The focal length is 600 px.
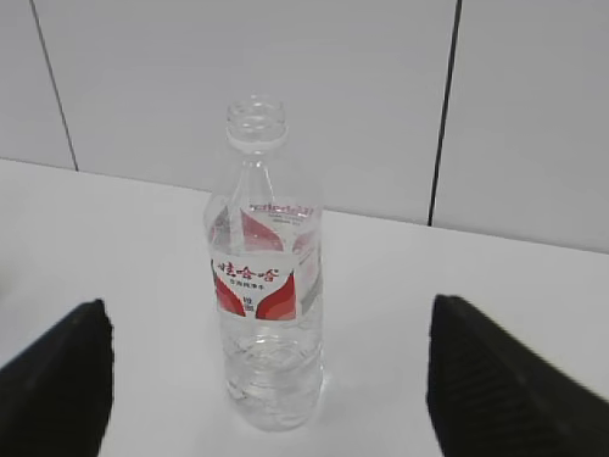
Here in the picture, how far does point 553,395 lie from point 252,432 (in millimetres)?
351

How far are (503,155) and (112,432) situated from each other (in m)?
0.38

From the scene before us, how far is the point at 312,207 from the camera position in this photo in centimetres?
31.4

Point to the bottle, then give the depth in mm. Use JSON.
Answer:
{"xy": [267, 274], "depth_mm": 315}

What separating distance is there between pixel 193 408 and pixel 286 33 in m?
0.31

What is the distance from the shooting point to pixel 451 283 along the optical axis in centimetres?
52.3

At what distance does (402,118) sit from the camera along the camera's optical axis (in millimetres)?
520

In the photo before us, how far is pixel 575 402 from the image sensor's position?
8.3cm

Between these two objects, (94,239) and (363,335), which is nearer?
(363,335)

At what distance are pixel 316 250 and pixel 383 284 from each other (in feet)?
0.68

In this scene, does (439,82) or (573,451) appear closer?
(573,451)

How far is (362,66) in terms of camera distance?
50.0 cm

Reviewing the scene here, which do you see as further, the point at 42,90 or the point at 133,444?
the point at 42,90

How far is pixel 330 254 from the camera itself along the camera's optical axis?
0.56 meters

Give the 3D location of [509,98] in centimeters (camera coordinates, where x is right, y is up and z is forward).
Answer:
(16.1, 10.3, 48.1)

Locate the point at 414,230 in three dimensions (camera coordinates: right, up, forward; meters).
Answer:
(0.106, -0.002, 0.581)

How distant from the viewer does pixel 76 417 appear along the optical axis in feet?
0.33

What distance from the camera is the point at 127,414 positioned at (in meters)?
0.42
